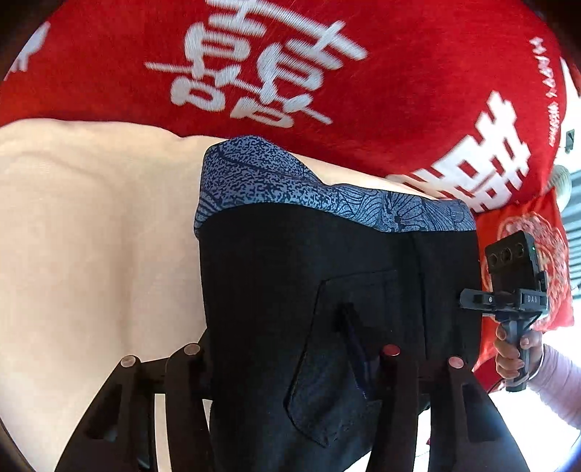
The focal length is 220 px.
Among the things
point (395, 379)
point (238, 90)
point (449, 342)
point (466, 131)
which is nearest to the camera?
point (395, 379)

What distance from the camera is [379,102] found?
0.199m

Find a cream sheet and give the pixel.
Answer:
(90,254)

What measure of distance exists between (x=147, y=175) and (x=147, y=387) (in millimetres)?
201

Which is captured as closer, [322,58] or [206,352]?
[206,352]

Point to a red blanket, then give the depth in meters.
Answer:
(400, 72), 0.163 meters

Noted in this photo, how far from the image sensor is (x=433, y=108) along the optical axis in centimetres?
20.0

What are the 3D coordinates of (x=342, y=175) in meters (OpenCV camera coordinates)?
(0.068, -0.080, 0.284)

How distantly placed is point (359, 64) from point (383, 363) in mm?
233

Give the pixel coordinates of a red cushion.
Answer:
(545, 247)

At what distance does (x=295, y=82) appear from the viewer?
0.592 feet

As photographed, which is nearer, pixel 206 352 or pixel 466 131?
pixel 206 352

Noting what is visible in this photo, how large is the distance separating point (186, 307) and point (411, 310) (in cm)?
18.9

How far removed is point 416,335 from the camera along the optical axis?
0.481 ft

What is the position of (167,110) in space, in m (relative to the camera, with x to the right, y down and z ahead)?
(-0.132, -0.137, 0.189)

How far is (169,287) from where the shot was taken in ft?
0.576

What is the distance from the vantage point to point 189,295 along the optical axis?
0.597ft

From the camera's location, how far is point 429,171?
1.013 ft

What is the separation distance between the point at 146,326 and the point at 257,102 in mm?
234

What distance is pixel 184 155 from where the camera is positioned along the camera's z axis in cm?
21.3
